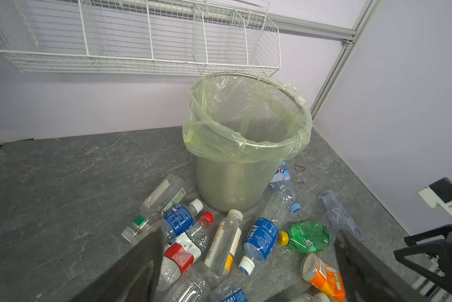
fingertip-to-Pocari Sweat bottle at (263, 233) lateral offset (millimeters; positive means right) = 49
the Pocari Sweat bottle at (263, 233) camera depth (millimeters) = 425
